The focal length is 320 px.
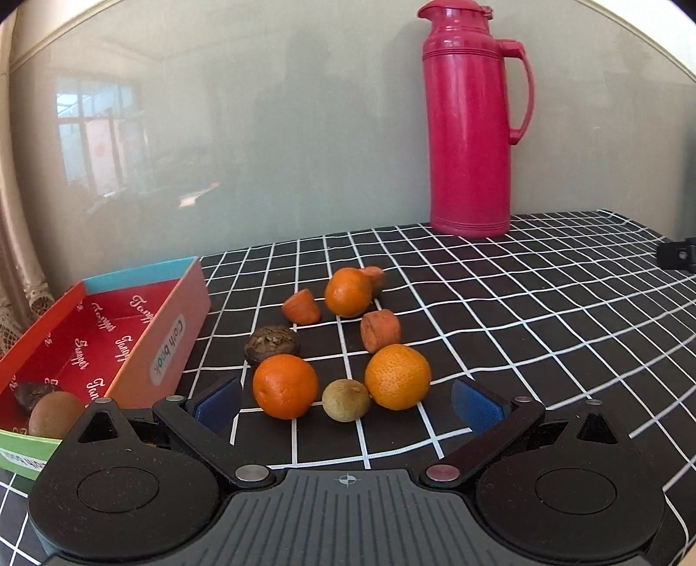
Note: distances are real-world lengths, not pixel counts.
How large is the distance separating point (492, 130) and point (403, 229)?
0.200 metres

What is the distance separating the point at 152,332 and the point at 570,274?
1.317ft

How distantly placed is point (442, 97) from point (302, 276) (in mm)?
304

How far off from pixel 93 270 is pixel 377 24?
66.0 cm

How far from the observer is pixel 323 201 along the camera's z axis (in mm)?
496

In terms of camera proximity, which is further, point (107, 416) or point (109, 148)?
point (109, 148)

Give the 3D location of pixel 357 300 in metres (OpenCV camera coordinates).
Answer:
(0.007, 0.000, 0.259)

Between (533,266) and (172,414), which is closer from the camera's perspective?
(172,414)

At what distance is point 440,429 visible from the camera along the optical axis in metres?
0.163

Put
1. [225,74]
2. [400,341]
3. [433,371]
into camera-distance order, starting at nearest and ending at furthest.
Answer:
[433,371] → [400,341] → [225,74]

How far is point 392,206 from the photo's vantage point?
1.679 ft

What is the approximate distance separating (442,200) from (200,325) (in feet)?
1.164

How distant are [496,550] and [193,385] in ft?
0.726

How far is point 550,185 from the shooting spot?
51.9 cm

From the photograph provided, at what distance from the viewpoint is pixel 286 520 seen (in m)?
0.047

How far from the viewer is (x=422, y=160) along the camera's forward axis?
0.482 metres

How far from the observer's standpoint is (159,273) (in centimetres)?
28.9

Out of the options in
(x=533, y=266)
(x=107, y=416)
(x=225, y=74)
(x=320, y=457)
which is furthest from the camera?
(x=225, y=74)

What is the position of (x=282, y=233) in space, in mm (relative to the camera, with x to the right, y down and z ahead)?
(-106, -109, 510)

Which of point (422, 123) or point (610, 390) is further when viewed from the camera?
point (422, 123)

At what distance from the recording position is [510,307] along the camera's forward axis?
0.264 m

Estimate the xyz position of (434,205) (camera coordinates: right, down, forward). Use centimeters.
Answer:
(12.8, -14.1, 45.5)

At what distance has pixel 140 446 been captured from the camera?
6.1 centimetres
